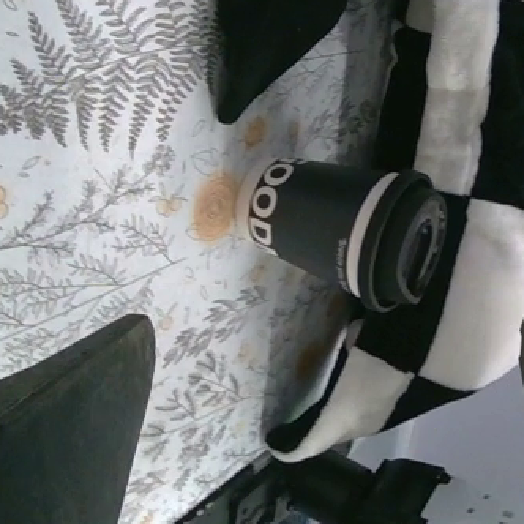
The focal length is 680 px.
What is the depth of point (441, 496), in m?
0.559
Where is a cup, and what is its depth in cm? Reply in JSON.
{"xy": [348, 221], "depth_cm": 39.7}
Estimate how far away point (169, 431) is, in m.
0.452
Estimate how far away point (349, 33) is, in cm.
50.9
